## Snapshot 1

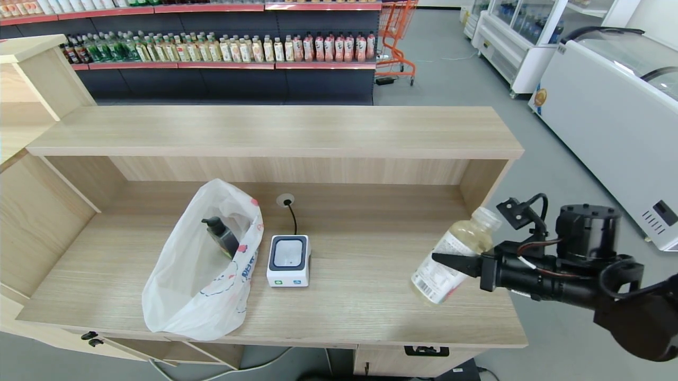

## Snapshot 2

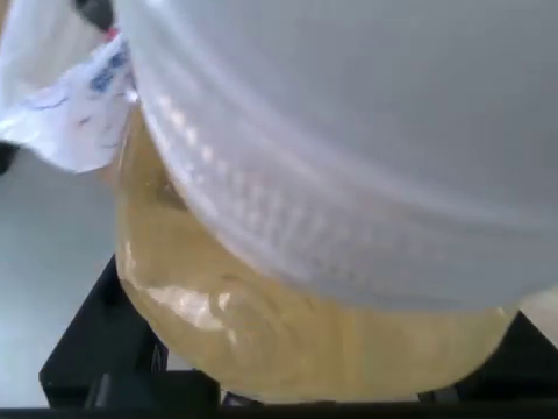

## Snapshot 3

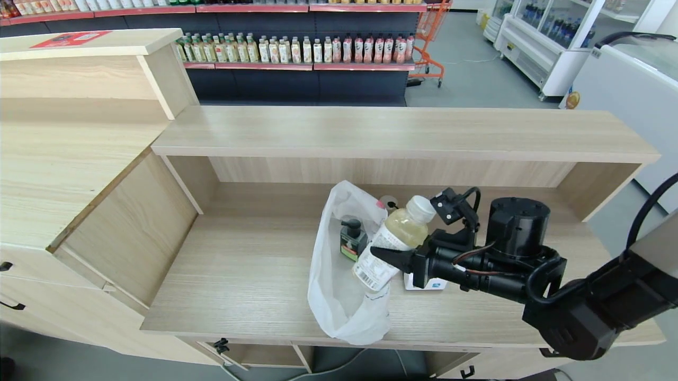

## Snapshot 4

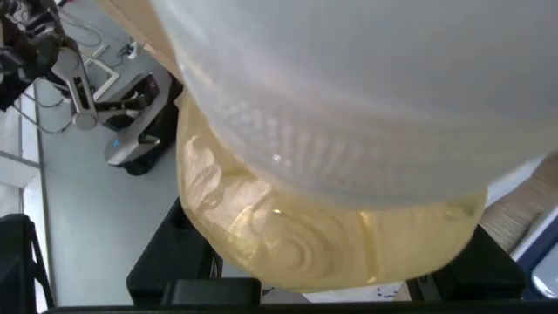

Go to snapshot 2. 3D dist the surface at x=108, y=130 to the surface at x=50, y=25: 7.1 inches
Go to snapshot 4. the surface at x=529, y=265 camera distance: 8.5 inches
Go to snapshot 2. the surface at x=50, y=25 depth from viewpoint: 19.7 inches
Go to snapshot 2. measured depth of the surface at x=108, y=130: 19.2 inches
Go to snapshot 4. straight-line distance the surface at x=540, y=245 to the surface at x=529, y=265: 0.7 inches
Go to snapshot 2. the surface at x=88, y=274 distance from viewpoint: 57.6 inches
